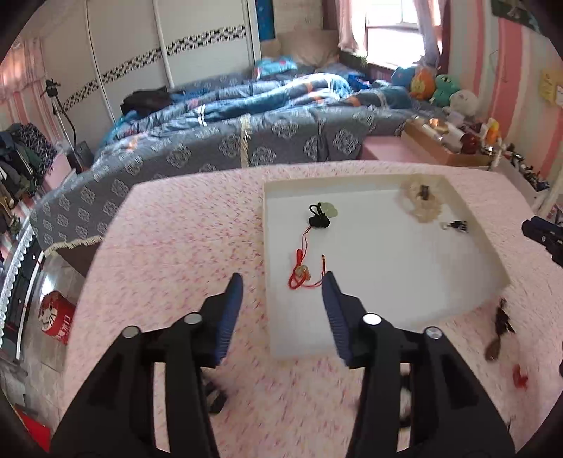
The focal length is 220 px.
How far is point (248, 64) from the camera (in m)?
1.919
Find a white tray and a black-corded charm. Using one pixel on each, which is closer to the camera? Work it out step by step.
White tray: pixel (417, 274), depth ≈ 23.2 cm
Black-corded charm: pixel (319, 220), depth ≈ 28.6 cm
Depths: 23.2 < 28.6
Answer: white tray
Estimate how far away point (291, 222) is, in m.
0.303
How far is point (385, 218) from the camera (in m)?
0.296
